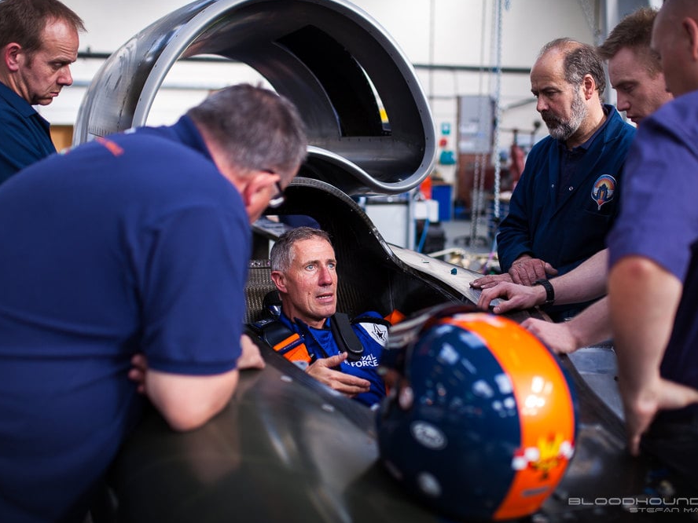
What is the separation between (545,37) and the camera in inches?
564

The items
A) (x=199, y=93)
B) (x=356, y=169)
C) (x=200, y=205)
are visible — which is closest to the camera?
(x=200, y=205)

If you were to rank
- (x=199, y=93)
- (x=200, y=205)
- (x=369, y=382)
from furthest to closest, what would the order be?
(x=199, y=93) > (x=369, y=382) > (x=200, y=205)

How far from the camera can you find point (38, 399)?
3.94 ft

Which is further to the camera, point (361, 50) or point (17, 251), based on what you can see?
point (361, 50)

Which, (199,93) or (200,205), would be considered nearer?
(200,205)

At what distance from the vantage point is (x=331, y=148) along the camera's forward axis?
3.50 meters

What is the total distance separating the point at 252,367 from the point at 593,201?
1.65 meters

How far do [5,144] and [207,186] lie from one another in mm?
1503

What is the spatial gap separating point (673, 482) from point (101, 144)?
1.38 meters

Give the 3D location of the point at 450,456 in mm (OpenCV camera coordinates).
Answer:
(175, 339, 1068)

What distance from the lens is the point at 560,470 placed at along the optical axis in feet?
3.68

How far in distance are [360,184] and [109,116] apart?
1.20 metres

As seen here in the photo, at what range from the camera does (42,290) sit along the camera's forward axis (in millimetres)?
1176

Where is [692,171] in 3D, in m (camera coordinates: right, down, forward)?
(0.60, -0.16, 1.08)

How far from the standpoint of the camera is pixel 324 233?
110 inches

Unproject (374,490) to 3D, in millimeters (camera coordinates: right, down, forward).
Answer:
(49, 438, 1179)

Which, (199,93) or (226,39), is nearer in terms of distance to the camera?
(226,39)

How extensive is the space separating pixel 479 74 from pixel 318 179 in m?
12.6

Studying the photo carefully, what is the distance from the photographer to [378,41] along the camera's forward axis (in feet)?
9.70

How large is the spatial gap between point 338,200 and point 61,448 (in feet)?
6.53

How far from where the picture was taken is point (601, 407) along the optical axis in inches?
62.0

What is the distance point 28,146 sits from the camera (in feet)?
7.65
